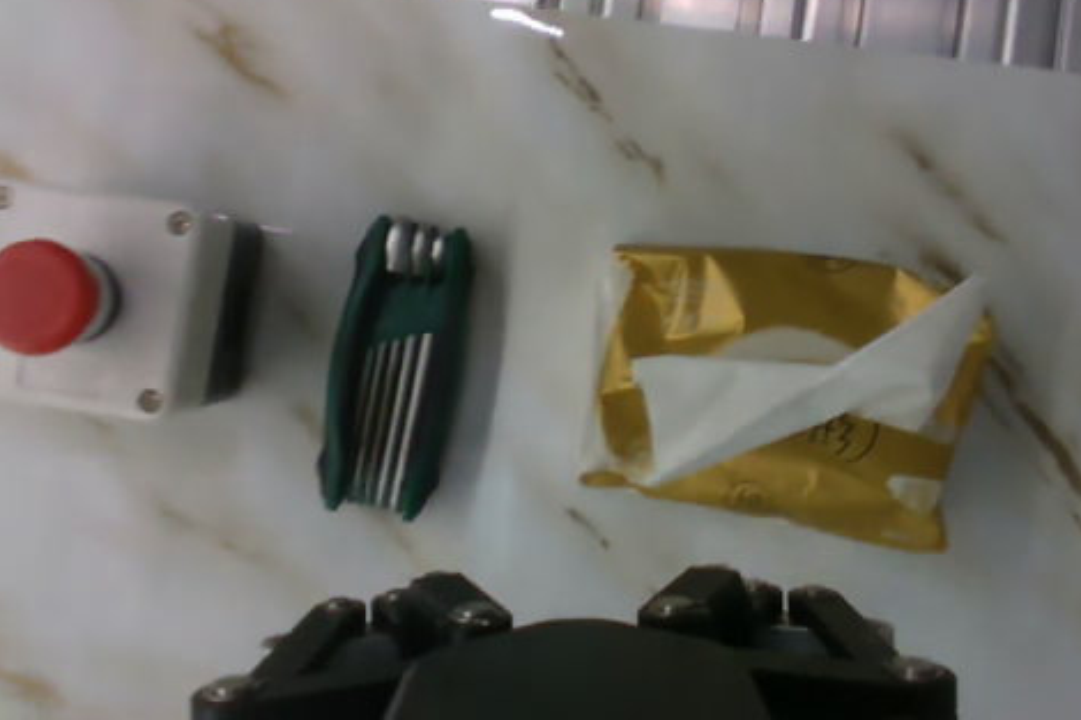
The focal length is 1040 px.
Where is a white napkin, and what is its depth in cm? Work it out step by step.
Position in the image: (727, 406)
Endpoints: (652, 427), (962, 351)
Apparent size = √((962 - 652)² + (427 - 351)²) = 319 px
Actual size ≈ 9.8 cm
Depth = focal length × actual size / apparent size = 1040 × 9.8 / 319 = 31.9 cm
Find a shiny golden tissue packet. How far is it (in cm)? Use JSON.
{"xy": [711, 295], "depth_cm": 35.6}
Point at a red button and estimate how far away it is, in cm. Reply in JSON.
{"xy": [37, 281], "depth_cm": 30.3}
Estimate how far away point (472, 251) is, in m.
0.401
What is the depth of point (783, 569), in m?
0.402
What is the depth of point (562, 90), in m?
0.403
